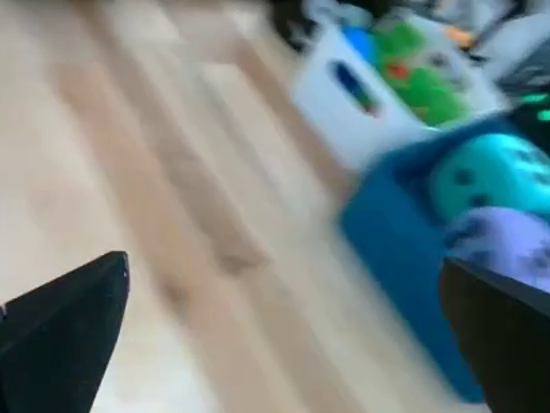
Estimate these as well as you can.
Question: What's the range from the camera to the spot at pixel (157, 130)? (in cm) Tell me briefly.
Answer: About 30.9 centimetres from the camera.

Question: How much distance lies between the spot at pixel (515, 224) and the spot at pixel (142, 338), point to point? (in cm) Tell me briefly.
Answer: Around 26.3 centimetres, point to point.

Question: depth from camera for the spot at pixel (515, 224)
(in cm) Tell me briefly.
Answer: The spot at pixel (515, 224) sits about 32.1 centimetres away.

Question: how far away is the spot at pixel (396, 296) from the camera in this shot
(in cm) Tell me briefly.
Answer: That's 32.6 centimetres.

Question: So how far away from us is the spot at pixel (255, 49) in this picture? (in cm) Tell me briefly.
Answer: The spot at pixel (255, 49) sits about 43.7 centimetres away.

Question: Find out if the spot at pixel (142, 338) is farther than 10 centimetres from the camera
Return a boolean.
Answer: True

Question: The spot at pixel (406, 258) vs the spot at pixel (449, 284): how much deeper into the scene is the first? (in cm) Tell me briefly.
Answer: It's 20.2 centimetres deeper.

